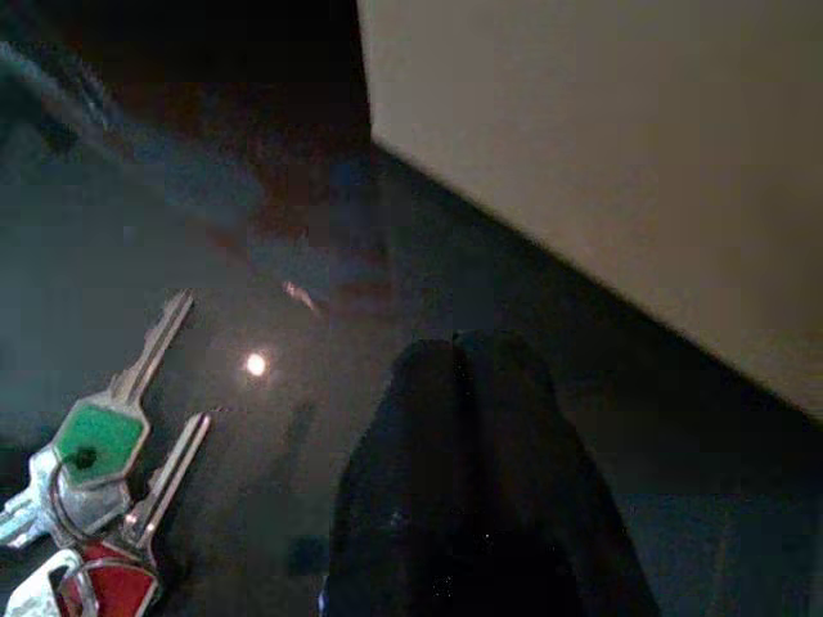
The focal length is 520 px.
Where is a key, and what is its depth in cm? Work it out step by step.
Position in the image: (107, 424)
Opposite edges: (74, 485), (185, 291)
Size in the image = sqrt((185 - 74)^2 + (485 - 291)^2) = 224 px
Actual size ≈ 5.7 cm
Distance = focal length * actual size / size in the image = 520 * 5.7 / 224 = 13.2 cm
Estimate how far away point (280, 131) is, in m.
0.165
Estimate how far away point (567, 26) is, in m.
0.082
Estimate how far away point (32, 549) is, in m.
0.128
